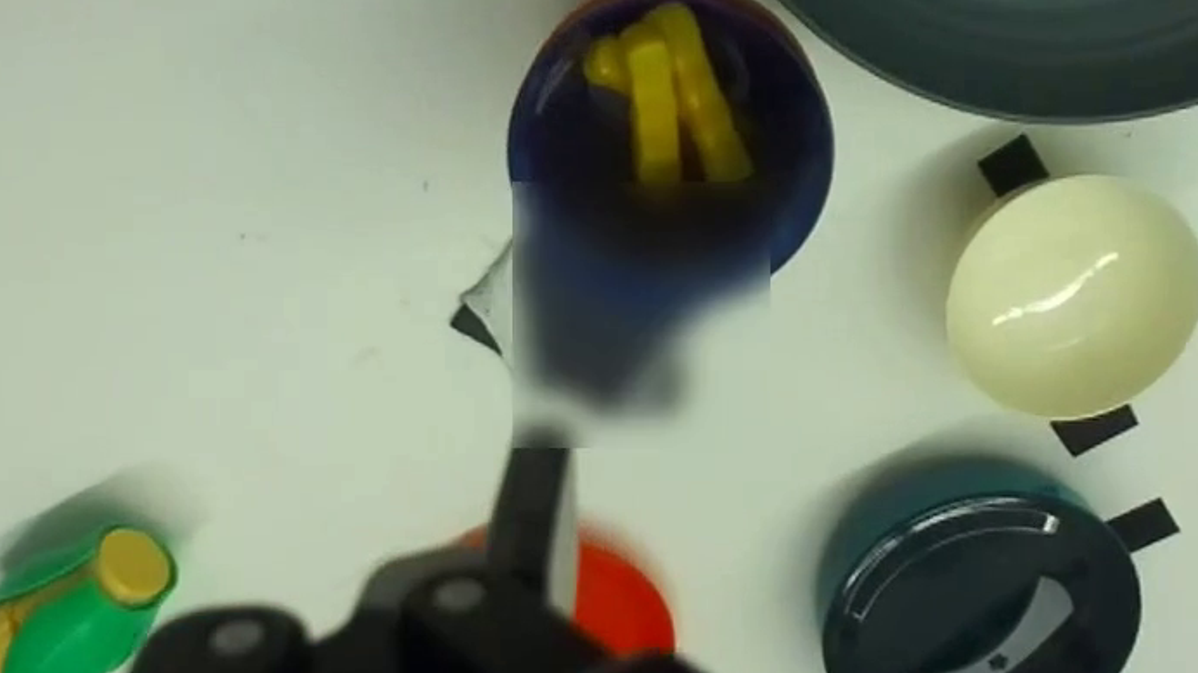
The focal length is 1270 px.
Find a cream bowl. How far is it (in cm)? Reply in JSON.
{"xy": [1075, 300], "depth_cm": 41.4}
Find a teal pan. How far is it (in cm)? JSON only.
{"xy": [982, 620], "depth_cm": 44.5}
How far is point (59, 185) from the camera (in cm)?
39.2
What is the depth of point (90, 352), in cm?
41.3
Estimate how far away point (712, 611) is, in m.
0.469
